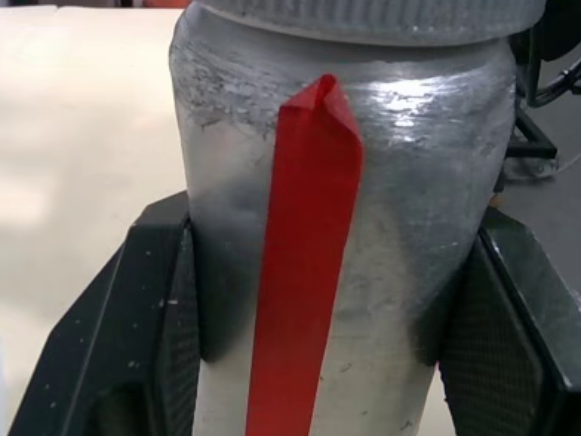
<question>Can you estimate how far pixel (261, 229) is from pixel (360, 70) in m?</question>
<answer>Roughly 0.022 meters</answer>
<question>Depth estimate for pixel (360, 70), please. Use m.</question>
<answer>Roughly 0.061 meters</answer>
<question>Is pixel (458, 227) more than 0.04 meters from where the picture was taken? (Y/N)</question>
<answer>Y</answer>
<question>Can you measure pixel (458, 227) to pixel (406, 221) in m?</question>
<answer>Roughly 0.008 meters</answer>
